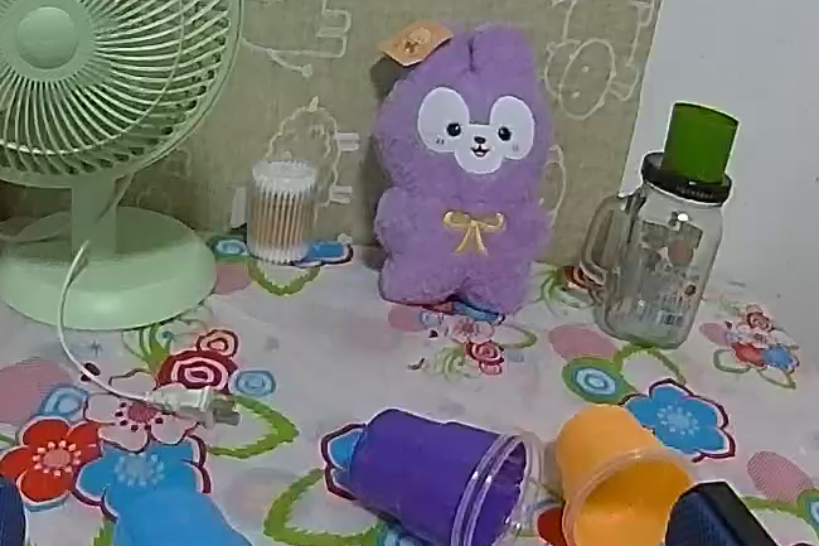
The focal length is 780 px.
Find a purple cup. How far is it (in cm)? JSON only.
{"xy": [441, 484], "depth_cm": 34.5}
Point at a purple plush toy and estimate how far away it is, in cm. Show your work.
Location: (466, 182)
Opposite edges: (462, 27), (462, 307)
Span in the image = 307 - 27 = 280 px
True span: about 22.2 cm
Distance from the camera = focal length * true span / span in the image = 780 * 22.2 / 280 = 61.8 cm
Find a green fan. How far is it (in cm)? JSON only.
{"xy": [69, 81], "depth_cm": 40.5}
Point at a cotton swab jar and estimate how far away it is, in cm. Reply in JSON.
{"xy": [284, 213], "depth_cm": 62.7}
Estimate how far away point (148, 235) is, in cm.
60.6
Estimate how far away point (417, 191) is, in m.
0.583
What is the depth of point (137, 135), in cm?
44.8
